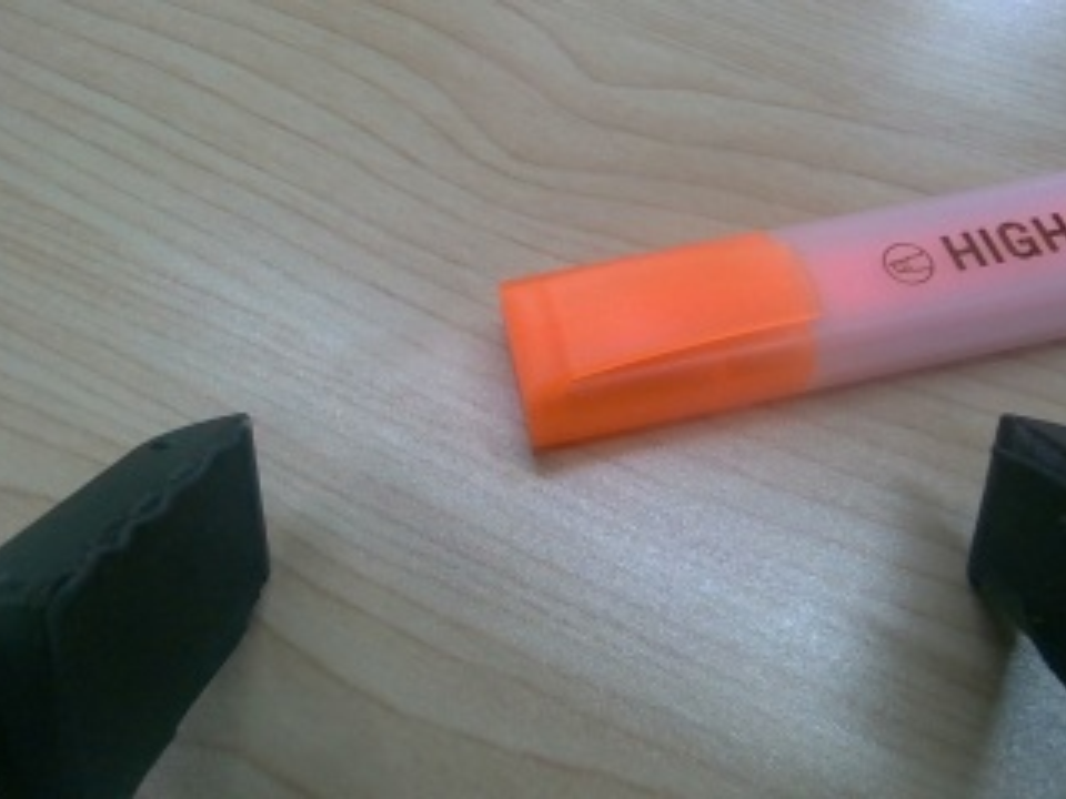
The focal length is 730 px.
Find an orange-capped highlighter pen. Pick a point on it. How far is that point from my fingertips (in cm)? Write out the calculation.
Where the fingertips would meet: pixel (609, 441), depth ~ 11.2 cm
Orange-capped highlighter pen: pixel (687, 331), depth ~ 9.6 cm
Ahead = object depth - fingertip depth = 9.6 - 11.2 = -1.6 cm
Right of the fingertips ~ 0.9 cm
Down from the fingertips ~ -1.5 cm
Distance = sqrt(ahead**2 + right**2 + down**2) = sqrt((-1.6)**2 + 0.9**2 + (-1.5)**2) = 2.4 cm
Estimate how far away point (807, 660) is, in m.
0.091
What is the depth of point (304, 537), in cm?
9.8
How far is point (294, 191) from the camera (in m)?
0.125
